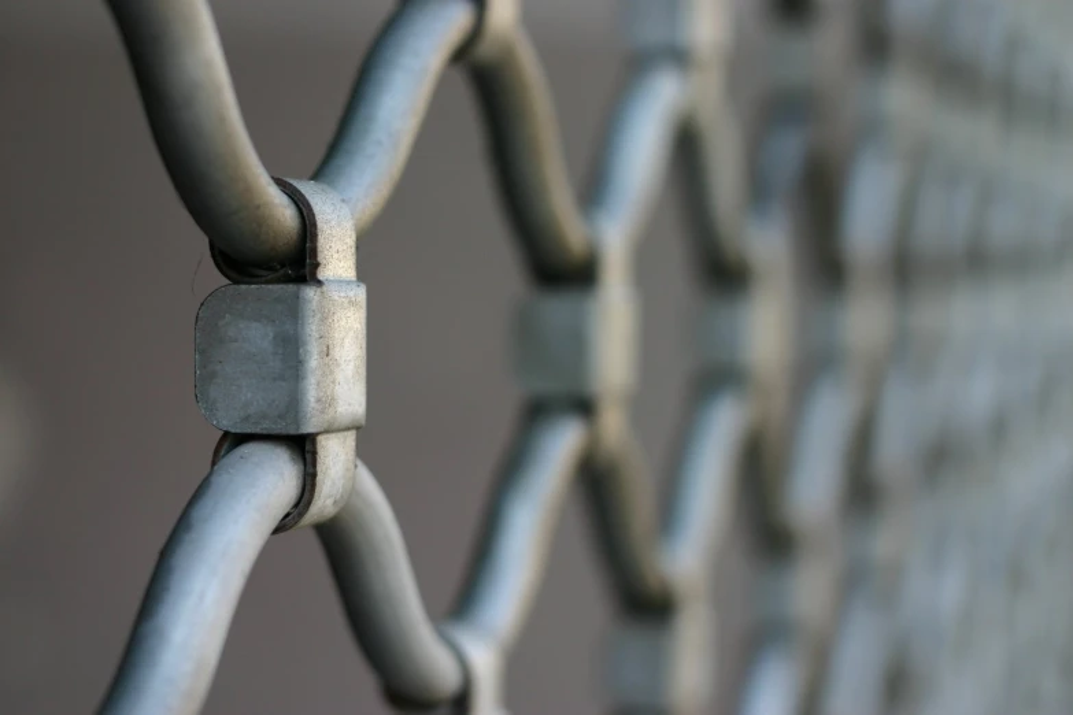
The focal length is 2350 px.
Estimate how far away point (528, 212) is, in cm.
41.5
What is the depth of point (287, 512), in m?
0.303
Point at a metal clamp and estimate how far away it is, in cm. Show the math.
Location: (293, 356)
Edges: (285, 526), (302, 181)
Size in pixels = sqrt((302 - 285)^2 + (526 - 181)^2) = 345 px
Physical size ≈ 4.4 cm
Depth = focal length * physical size / size in pixels = 2350 * 4.4 / 345 = 30.0 cm
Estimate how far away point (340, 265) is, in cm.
30.4
